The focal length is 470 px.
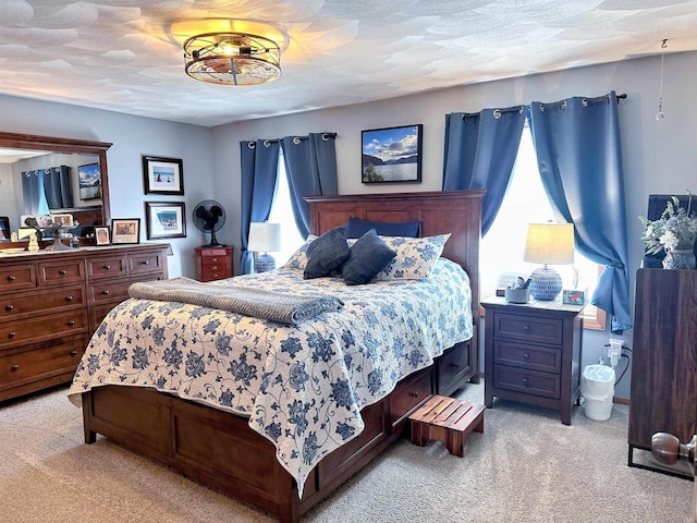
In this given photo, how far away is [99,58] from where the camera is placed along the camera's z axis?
2914 millimetres

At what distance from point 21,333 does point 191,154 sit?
8.52 feet

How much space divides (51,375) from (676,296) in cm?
417

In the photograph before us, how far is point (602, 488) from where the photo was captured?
2.29 m

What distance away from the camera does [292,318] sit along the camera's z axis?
6.70 ft

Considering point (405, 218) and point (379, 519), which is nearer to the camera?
point (379, 519)

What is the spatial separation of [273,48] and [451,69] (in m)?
1.32

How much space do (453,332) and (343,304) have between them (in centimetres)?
108

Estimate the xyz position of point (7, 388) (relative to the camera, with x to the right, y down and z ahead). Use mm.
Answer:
(-2429, 903, 3363)

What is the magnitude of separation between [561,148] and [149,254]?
3.54 metres

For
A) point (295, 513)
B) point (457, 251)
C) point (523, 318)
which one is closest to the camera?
point (295, 513)

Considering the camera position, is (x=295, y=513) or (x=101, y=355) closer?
(x=295, y=513)

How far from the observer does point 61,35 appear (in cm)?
250

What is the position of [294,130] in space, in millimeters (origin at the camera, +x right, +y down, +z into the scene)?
(-550, -1339, 4824)

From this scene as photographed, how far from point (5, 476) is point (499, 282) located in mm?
3456

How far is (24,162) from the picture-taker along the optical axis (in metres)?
3.88

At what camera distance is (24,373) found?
3461 mm

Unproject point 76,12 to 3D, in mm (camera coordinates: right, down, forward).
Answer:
(-1273, -1166, 2215)

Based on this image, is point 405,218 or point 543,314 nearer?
point 543,314

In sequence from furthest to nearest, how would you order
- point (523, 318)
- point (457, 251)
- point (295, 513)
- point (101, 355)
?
point (457, 251) → point (523, 318) → point (101, 355) → point (295, 513)

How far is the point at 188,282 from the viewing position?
2902 mm

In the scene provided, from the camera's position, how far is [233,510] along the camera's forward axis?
85.4 inches

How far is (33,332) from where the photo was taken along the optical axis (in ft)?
11.5
